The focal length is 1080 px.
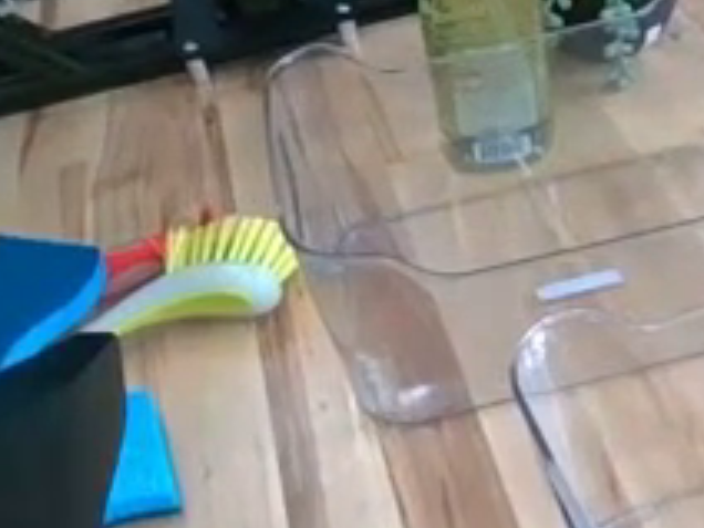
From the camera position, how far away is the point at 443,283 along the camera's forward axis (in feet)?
1.714

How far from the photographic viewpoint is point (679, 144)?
58.3 cm

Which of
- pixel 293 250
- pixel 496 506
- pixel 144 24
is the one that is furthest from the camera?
pixel 144 24

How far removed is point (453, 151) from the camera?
60.5cm

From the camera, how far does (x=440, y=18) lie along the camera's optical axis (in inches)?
21.28

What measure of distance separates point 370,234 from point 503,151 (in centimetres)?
8.8

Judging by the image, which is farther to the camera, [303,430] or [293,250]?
[293,250]

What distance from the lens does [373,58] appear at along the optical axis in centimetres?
71.4

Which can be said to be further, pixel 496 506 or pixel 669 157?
pixel 669 157

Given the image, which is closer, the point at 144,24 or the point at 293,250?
the point at 293,250

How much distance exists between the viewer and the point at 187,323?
55.0 centimetres

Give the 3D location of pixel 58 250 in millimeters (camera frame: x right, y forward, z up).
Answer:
(-147, 558, 8)

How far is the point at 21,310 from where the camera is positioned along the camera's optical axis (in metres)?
0.527

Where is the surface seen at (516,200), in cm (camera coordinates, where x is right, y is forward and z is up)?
(8.9, 57.3, 3.4)

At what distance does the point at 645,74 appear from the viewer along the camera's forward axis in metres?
0.640

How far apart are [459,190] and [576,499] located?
213mm

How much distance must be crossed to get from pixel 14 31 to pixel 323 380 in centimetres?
36.7

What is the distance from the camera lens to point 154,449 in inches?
18.43

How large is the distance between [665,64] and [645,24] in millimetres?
32

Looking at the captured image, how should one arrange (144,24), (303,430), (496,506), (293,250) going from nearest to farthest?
1. (496,506)
2. (303,430)
3. (293,250)
4. (144,24)

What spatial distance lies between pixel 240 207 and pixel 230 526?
216 millimetres

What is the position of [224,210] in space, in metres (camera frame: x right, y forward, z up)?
(-0.071, 0.616, 0.031)

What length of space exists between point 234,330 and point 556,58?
0.272 metres
